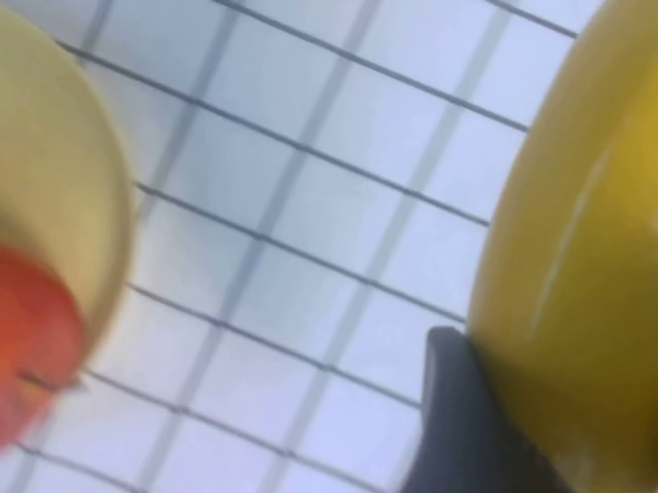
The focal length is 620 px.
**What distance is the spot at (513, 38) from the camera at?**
24.8 centimetres

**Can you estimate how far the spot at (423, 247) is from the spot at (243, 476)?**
12.3 centimetres

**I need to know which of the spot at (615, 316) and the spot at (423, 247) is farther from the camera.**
The spot at (423, 247)

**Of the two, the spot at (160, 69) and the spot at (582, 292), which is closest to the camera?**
The spot at (582, 292)

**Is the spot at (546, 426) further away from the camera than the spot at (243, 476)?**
No

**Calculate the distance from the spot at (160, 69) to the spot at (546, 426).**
21.5 centimetres

